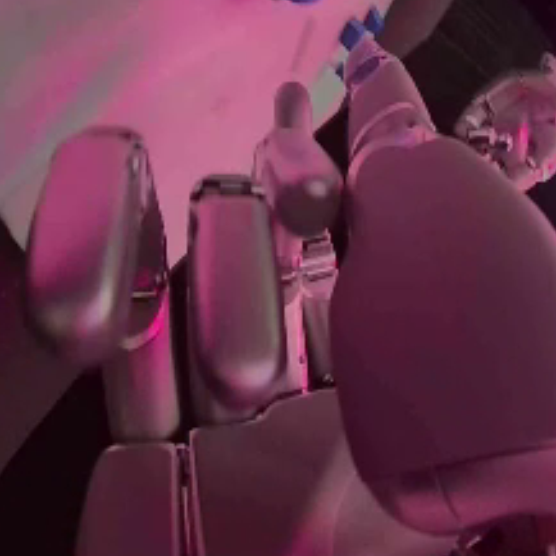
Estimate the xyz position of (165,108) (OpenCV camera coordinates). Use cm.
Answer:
(-6.8, -7.4, 18.6)

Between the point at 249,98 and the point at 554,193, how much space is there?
1642mm

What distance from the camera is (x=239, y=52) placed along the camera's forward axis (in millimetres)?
200

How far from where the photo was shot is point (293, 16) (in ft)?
0.689

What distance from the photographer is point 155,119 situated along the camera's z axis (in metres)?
0.186

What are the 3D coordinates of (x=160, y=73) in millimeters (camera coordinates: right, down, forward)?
(-64, -80, 161)

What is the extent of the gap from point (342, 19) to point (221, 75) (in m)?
0.133

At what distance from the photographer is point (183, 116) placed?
0.207 m

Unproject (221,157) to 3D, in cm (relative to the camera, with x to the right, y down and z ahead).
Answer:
(-5.1, -8.1, 29.3)

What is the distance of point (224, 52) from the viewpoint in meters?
0.189

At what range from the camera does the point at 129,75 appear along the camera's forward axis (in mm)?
146

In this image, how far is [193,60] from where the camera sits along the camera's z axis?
0.567 ft

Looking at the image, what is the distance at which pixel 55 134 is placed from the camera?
13.5 cm

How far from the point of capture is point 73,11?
100mm
